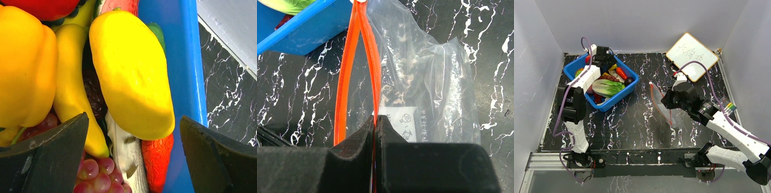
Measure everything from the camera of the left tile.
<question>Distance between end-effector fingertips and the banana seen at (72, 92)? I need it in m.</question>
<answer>0.064 m.</answer>
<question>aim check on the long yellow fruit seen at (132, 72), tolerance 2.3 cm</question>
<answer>no</answer>
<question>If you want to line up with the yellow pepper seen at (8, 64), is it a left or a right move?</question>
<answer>Left, I think.</answer>
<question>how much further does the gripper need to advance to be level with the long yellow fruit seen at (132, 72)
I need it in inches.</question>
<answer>The long yellow fruit seen at (132, 72) is 0.8 in ahead.</answer>
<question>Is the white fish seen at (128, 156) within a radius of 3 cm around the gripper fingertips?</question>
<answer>no</answer>
